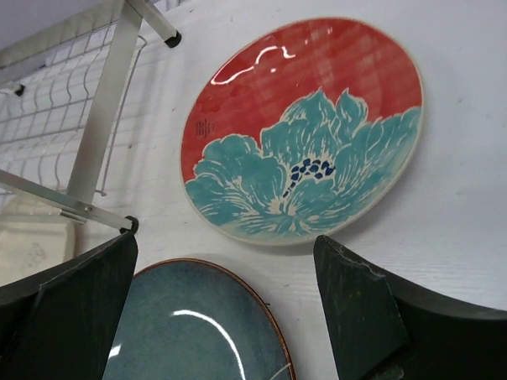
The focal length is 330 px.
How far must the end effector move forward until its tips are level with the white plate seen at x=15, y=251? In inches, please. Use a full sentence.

Depth-wise, along the approach, the white plate seen at x=15, y=251 lies in front of the fingers by 6.1 in.

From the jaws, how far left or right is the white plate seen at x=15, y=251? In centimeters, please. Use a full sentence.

The side offset from the fingertips to the white plate seen at x=15, y=251 works out to 30.9 cm left.

